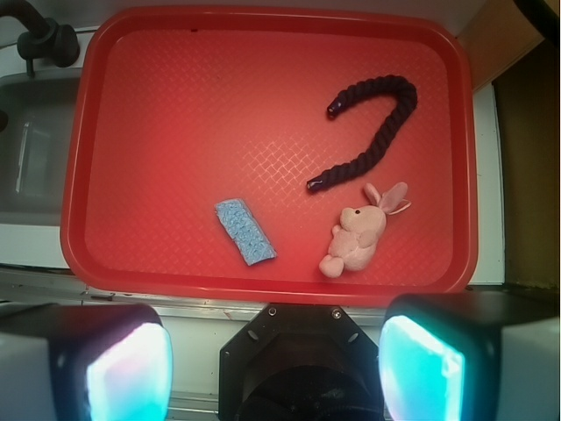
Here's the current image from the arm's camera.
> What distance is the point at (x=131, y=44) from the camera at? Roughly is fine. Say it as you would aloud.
Thirty-one centimetres
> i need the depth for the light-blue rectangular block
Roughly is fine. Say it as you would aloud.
Twenty-seven centimetres
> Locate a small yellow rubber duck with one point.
Not in this picture
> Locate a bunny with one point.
(x=361, y=231)
